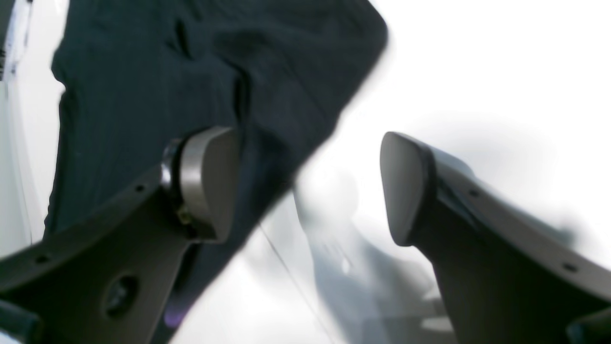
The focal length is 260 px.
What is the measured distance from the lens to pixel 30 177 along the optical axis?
0.50 meters

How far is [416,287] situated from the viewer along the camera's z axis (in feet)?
0.37

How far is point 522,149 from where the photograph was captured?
0.09m

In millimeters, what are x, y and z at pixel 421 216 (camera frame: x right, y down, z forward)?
(34, 13, 76)

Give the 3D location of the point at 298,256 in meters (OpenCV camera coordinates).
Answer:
(-0.004, 0.047, 0.148)

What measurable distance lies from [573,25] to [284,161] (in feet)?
0.42

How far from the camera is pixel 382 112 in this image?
4.75 inches

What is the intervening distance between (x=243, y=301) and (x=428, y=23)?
187 millimetres

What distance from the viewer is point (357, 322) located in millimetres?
129

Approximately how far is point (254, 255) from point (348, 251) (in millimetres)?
67

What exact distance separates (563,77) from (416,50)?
0.168 feet

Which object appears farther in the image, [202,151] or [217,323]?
[217,323]

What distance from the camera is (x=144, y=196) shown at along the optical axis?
0.224 feet

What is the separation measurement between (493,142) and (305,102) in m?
0.08

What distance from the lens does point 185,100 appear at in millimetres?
171

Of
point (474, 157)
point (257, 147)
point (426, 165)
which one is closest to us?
point (426, 165)

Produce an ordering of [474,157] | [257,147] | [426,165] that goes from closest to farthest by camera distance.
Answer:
[426,165]
[474,157]
[257,147]

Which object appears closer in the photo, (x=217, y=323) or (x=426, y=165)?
(x=426, y=165)

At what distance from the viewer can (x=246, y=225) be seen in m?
0.17

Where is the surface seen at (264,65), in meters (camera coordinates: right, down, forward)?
(-0.021, -0.054, 0.132)

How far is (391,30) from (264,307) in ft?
0.55

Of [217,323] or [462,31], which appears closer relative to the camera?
[462,31]

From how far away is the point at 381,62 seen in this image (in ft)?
0.39
